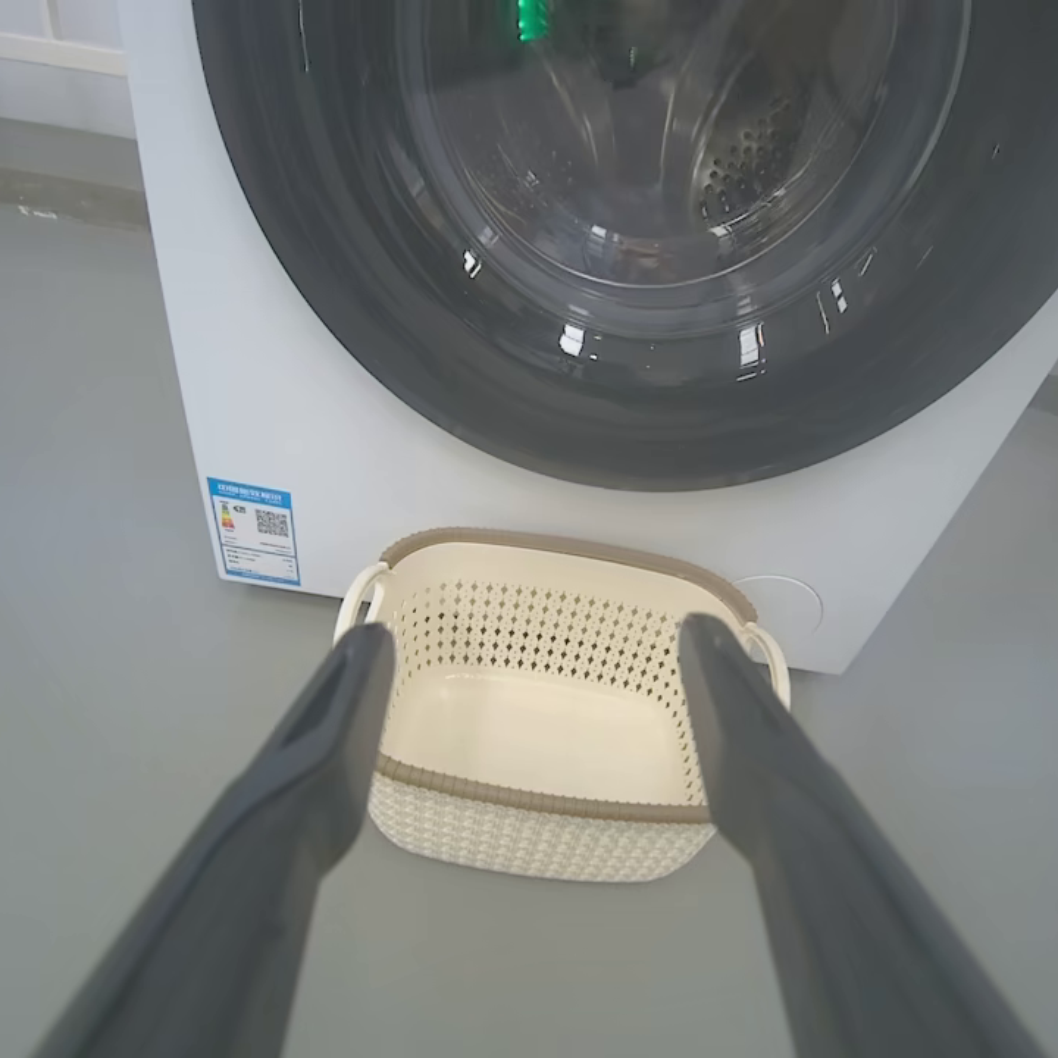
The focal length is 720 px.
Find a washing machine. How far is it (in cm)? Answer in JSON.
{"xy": [632, 266], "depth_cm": 43.6}
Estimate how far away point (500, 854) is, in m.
0.419
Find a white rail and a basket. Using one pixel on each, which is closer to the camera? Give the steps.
White rail: at (5, 46), depth ~ 102.6 cm
Basket: at (534, 766), depth ~ 53.5 cm
Comparison: 53.5 < 102.6
Closer to the camera: basket
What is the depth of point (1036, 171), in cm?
34.2
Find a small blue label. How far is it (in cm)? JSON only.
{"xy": [253, 516], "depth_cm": 55.0}
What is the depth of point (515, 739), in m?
0.549
